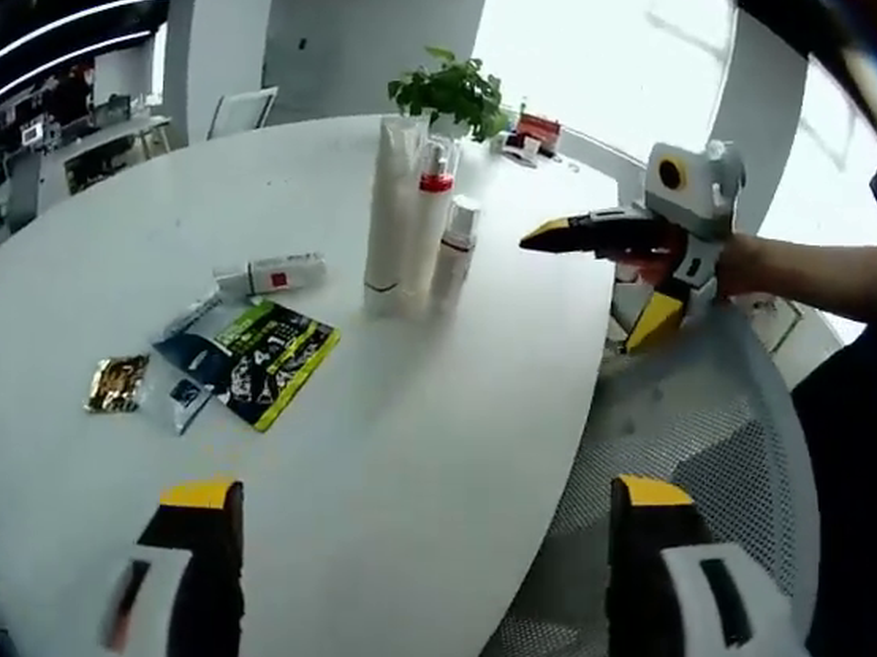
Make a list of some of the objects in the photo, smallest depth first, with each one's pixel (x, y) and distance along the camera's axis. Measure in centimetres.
clear plastic bag: [165, 393]; 21.5 cm
white squeeze tube: [401, 141]; 21.8 cm
black and green packet: [254, 358]; 25.9 cm
small white bottle: [458, 243]; 28.7 cm
white bottle with red cap: [429, 214]; 29.6 cm
small white bottle: [266, 276]; 31.1 cm
green potted plant: [459, 102]; 80.1 cm
gray mesh chair: [236, 113]; 90.3 cm

